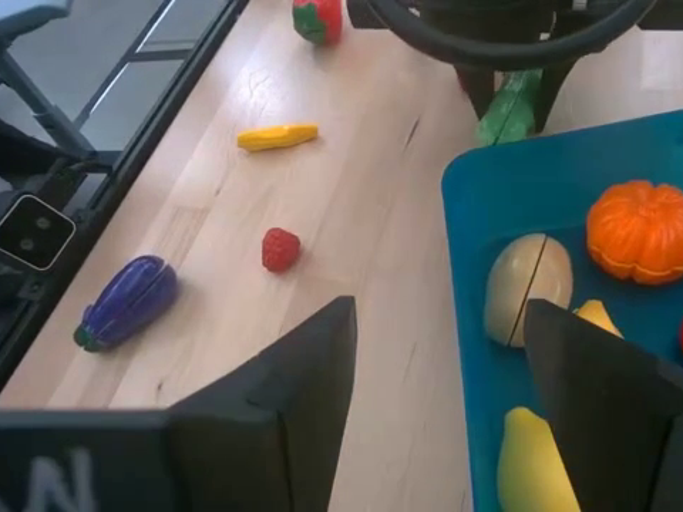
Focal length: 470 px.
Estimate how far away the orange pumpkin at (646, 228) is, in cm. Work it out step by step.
Actual span: about 4.7 cm
Endpoints: (638, 283), (653, 185)
Apparent span = sqrt((653 - 638)^2 + (283 - 185)^2) = 99 px
Depth = focal length * actual span / apparent span = 470 * 4.7 / 99 = 22.3 cm
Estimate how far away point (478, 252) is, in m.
0.248
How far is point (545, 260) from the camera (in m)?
0.213
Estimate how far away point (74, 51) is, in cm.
243.4
